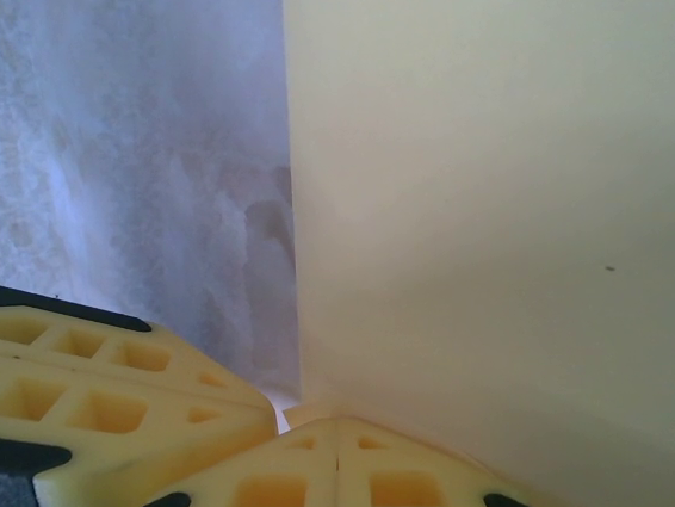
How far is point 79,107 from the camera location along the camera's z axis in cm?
15.6

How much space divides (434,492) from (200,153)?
0.279 ft

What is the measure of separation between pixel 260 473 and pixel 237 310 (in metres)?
0.048

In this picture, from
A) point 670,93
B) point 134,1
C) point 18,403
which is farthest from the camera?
point 134,1

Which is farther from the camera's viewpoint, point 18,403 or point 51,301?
point 51,301

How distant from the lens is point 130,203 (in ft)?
0.467

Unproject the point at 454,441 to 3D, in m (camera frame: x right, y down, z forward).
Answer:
(0.019, 0.030, 0.074)

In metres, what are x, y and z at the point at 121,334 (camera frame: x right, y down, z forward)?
(-0.043, 0.016, 0.093)

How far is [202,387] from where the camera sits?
0.084 meters

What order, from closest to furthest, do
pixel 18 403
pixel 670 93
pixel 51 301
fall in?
1. pixel 670 93
2. pixel 18 403
3. pixel 51 301

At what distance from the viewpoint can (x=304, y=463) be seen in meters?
0.071

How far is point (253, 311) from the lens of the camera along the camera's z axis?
0.350 ft

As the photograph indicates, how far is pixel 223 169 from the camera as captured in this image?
0.104 meters

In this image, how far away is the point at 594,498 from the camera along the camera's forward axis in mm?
60

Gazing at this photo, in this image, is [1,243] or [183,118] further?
[1,243]

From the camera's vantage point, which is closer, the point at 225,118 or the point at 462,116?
the point at 462,116

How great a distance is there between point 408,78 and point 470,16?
0.038ft

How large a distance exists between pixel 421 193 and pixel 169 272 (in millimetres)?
88

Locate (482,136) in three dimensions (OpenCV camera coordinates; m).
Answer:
(0.019, -0.015, 0.061)

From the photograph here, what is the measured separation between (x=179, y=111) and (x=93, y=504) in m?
0.085

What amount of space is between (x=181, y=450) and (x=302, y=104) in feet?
0.197

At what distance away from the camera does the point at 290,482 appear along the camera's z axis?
0.069 meters

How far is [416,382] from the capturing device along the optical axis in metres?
0.077
